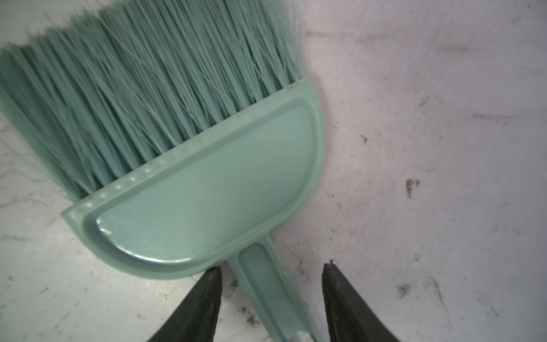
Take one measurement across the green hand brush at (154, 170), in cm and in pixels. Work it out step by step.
Physical size ~ 12.2 cm
Opposite edges: (48, 170), (320, 170)
Size in the image = 320 - 48 = 272 px
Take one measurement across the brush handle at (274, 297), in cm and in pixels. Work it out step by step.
Physical size ~ 2.4 cm
Opposite edges: (254, 309), (295, 287)
Size in the image = sqrt((295 - 254)**2 + (309 - 287)**2) = 47 px
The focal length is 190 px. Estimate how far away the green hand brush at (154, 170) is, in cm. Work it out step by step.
Depth = focal length * physical size / size in the image = 190 * 12.2 / 272 = 8.5 cm
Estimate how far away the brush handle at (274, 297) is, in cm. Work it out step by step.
Depth = focal length * physical size / size in the image = 190 * 2.4 / 47 = 9.7 cm
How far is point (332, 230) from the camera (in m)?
0.103
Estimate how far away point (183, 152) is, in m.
0.085
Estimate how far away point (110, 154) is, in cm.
8.4
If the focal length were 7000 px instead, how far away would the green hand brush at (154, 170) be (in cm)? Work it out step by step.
Depth = focal length * physical size / size in the image = 7000 * 12.2 / 272 = 314.0 cm
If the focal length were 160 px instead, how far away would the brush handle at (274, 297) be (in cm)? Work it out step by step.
Depth = focal length * physical size / size in the image = 160 * 2.4 / 47 = 8.2 cm
